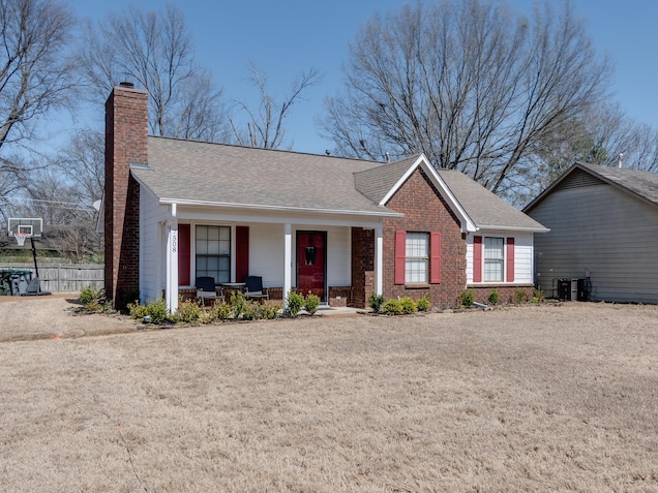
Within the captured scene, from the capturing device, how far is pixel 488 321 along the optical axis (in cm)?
1257

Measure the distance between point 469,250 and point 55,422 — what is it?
1415 centimetres

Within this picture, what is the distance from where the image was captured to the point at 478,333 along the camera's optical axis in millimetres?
10619

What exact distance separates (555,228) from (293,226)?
12096 mm

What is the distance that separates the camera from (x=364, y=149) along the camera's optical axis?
32244mm

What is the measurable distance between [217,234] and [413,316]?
543 centimetres

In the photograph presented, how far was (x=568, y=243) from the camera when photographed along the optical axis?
20.6 meters

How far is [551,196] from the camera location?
21545 mm

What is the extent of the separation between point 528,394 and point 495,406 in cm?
69

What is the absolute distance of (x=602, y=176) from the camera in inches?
753

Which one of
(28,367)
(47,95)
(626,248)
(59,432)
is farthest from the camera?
(47,95)

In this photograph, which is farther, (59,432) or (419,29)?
(419,29)

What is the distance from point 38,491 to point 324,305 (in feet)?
37.8

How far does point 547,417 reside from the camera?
17.0ft

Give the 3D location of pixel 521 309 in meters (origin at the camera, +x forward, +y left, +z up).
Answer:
(15.84, -5.76, -1.88)

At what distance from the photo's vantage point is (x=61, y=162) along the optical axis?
26792 mm

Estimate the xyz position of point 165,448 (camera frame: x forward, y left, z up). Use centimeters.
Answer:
(434, 134, -165)

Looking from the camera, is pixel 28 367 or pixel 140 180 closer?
pixel 28 367

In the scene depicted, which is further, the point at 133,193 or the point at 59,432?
the point at 133,193

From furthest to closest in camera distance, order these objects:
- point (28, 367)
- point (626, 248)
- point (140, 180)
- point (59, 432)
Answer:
point (626, 248)
point (140, 180)
point (28, 367)
point (59, 432)

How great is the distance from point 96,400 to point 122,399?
262mm

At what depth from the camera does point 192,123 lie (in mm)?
33679

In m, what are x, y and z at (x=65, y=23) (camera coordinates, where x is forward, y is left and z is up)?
(25.66, 12.74, 10.81)
